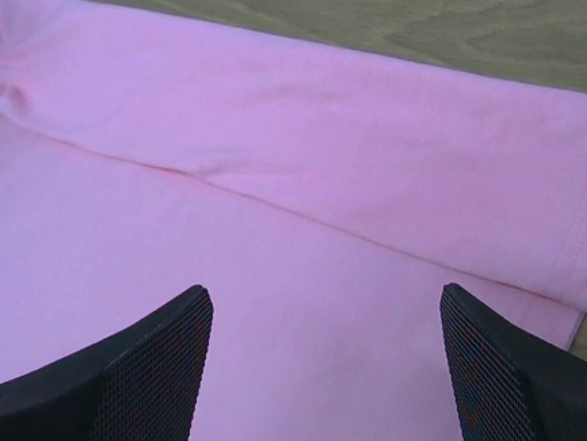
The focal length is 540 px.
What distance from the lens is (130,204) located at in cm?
32.1

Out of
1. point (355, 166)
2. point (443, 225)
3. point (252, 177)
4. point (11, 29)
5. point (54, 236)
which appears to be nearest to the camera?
point (443, 225)

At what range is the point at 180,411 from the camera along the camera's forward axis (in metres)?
0.126

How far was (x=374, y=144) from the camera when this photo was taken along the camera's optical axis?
25.1 cm

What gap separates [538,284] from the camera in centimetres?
20.4

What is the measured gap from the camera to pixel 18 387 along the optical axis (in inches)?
3.39

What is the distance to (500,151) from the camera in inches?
8.71

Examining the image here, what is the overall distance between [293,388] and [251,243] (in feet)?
0.244

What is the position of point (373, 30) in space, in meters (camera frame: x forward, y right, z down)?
(0.268, 0.040, -0.096)

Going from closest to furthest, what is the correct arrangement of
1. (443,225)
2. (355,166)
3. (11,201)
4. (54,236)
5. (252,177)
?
(443,225) → (355,166) → (252,177) → (54,236) → (11,201)

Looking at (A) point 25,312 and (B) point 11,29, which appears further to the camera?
(B) point 11,29

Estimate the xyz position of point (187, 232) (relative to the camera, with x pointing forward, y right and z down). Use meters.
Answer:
(0.296, -0.057, 0.007)

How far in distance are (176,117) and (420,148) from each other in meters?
0.146

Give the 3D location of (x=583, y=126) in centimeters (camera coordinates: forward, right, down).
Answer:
(20.4, 11.6, -3.8)

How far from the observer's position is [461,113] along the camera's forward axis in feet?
0.763

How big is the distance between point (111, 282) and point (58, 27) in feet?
0.613

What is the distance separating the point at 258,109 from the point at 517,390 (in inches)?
8.97

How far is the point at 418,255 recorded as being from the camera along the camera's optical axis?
0.232 m

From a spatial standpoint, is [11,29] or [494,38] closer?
[494,38]

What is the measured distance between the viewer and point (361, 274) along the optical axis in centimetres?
24.4

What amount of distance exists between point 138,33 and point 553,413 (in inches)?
13.12

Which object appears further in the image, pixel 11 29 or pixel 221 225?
pixel 11 29

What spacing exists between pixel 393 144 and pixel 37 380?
190 millimetres
